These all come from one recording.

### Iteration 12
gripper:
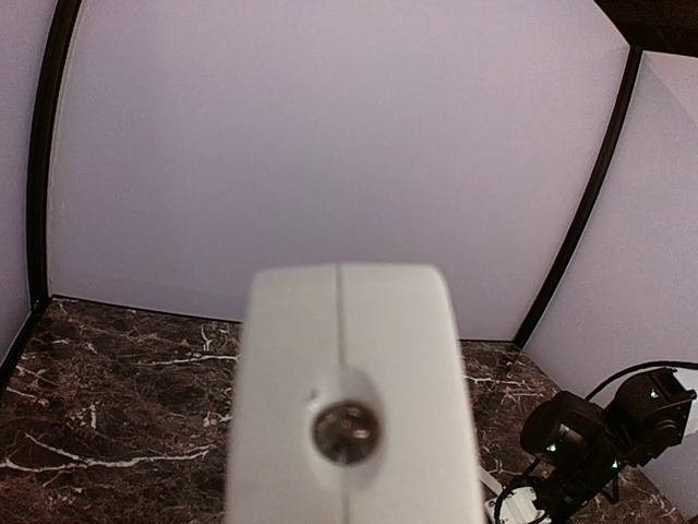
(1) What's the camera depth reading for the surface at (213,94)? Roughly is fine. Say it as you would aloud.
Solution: Five hundred nine millimetres
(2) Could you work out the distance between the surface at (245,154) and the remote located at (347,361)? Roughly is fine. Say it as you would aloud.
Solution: Five hundred fifty-eight millimetres
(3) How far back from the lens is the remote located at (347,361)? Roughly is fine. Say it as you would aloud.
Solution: Sixty-five millimetres

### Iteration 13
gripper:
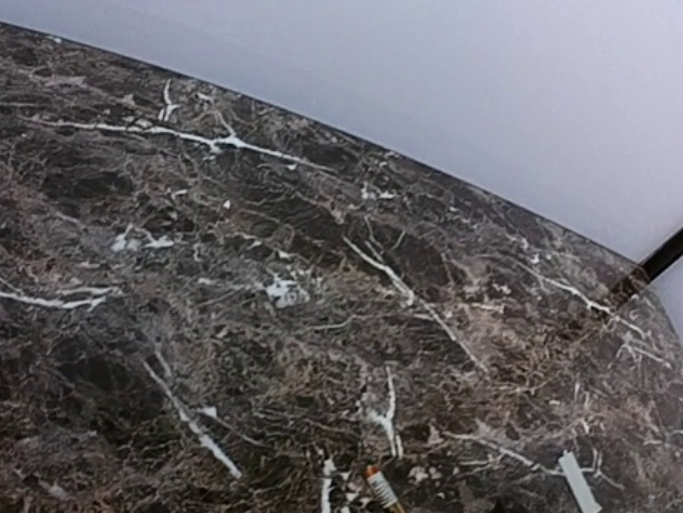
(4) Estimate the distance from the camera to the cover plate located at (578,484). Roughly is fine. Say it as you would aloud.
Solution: Three hundred eighty millimetres

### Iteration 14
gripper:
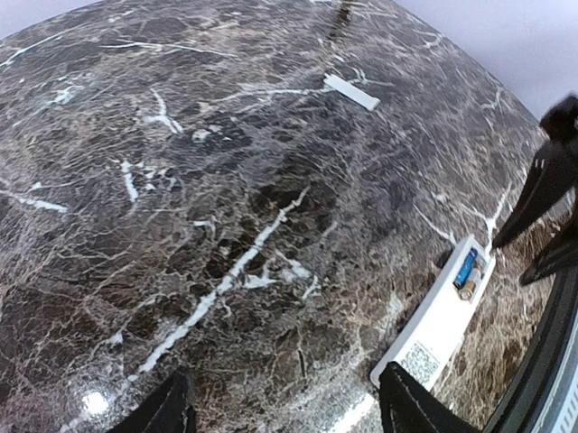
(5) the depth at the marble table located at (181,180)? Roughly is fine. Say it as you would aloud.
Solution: Two hundred twenty millimetres
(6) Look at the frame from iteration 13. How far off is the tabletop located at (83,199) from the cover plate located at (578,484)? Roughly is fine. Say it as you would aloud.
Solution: Four hundred fifty-seven millimetres

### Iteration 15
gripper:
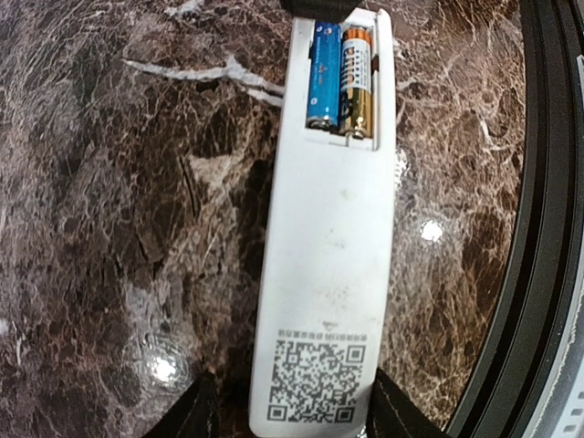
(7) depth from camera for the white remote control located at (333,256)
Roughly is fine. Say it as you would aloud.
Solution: Eighty-three millimetres
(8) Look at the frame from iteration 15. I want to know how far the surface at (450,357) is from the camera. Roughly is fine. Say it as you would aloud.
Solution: One hundred four millimetres
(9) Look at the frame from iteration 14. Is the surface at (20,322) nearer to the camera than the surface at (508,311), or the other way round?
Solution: The surface at (20,322)

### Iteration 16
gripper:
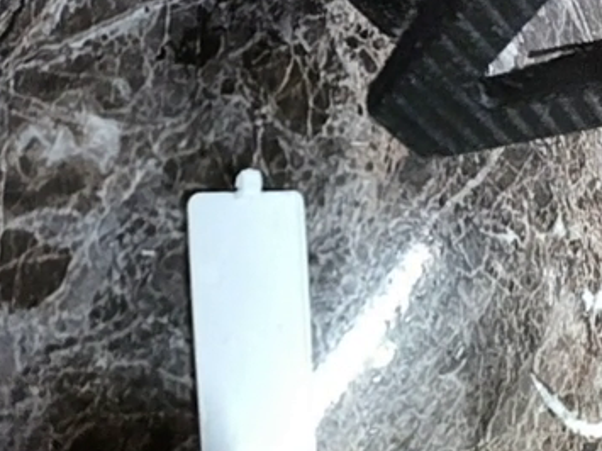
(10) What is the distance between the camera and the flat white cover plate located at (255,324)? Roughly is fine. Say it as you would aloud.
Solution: One hundred nine millimetres
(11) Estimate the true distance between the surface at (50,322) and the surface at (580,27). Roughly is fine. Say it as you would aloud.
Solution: One hundred seventy-two millimetres
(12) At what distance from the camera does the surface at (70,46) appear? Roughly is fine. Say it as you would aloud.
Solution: One hundred millimetres

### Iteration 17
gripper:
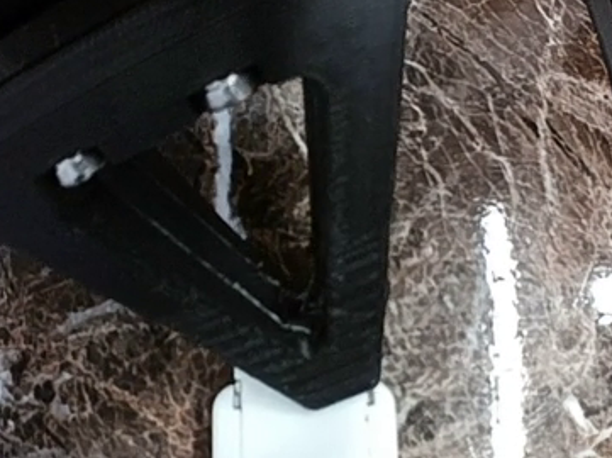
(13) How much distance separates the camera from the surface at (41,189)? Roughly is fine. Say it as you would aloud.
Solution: Seventy millimetres
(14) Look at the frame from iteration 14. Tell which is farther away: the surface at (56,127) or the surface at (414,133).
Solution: The surface at (414,133)
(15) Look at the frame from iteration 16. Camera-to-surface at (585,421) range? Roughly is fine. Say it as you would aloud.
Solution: One hundred fifty-six millimetres
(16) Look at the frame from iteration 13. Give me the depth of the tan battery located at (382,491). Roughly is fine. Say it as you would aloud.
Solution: Two hundred eighty-five millimetres
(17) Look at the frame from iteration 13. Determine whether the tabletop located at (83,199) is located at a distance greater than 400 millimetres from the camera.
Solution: No
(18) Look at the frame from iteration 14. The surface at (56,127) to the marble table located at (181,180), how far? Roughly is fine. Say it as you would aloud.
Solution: One hundred forty millimetres
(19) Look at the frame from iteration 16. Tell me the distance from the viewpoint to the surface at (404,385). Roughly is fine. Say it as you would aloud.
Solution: One hundred twenty-seven millimetres
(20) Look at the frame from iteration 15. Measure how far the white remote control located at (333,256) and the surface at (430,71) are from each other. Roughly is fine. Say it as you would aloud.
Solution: Ninety-seven millimetres
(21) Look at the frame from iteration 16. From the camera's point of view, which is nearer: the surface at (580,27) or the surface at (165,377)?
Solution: The surface at (165,377)
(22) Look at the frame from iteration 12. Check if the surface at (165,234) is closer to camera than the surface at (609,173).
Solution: Yes
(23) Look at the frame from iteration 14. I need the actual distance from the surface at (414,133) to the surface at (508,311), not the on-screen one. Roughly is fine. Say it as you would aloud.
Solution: Two hundred six millimetres
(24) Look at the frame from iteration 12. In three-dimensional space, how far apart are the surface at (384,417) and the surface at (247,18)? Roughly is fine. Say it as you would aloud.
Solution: Five hundred eighty-nine millimetres
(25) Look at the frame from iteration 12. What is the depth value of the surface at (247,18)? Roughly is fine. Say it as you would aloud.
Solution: Four hundred seventy millimetres
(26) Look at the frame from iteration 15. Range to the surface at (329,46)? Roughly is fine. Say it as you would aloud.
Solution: Ninety-two millimetres
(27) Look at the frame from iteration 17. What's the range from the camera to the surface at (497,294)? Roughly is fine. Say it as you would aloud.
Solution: One hundred thirty-three millimetres
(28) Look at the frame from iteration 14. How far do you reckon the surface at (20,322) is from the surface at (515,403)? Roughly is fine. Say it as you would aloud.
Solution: Three hundred eighty millimetres
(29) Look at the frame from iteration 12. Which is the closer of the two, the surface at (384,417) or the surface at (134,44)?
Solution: The surface at (384,417)
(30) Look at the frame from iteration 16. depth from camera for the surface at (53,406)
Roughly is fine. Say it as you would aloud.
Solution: Ninety-five millimetres
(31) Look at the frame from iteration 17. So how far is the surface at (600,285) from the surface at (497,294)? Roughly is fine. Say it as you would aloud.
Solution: Twenty-eight millimetres
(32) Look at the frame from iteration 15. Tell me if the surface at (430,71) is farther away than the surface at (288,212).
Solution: Yes
